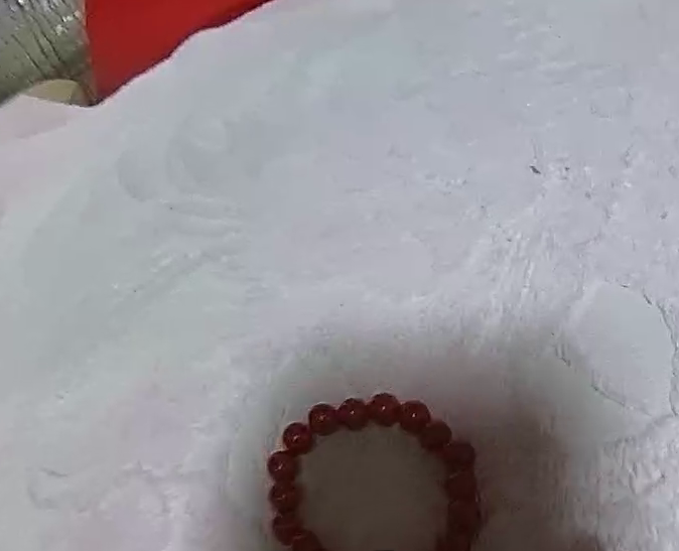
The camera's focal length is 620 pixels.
Is the spot at (586,364) set back farther from the camera than the spot at (214,267)?
No

The spot at (465,418) from the spot at (214,267), distance?
14.0 centimeters

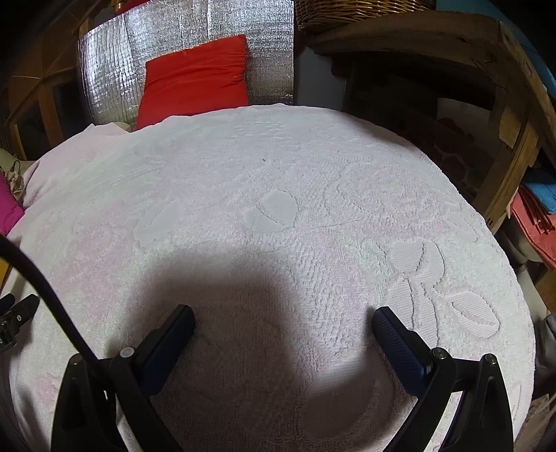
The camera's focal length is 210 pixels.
Is the spot at (239,329) set back farther from the camera than the spot at (428,361)?
Yes

The spot at (137,273) from the spot at (198,122), distance?
38.3 centimeters

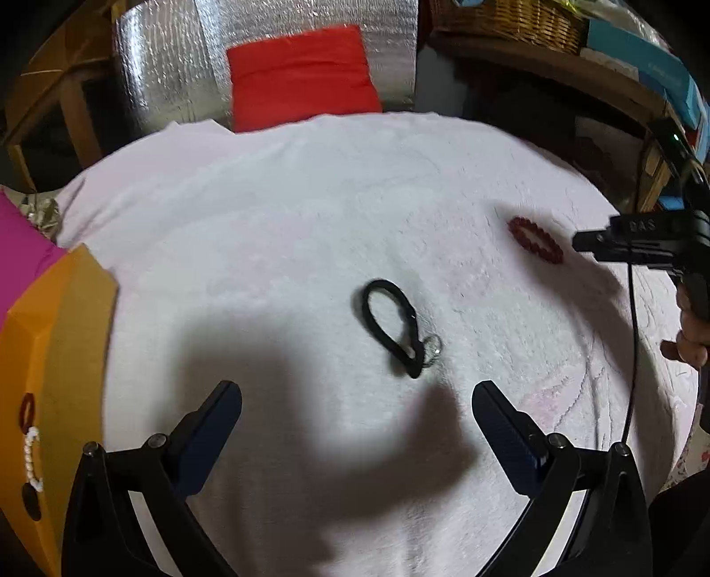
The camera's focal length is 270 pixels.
Is the spot at (368,464) set back farther from the camera than the spot at (182,371)?
No

The spot at (144,249) from the spot at (218,283), distance?
14.3 centimeters

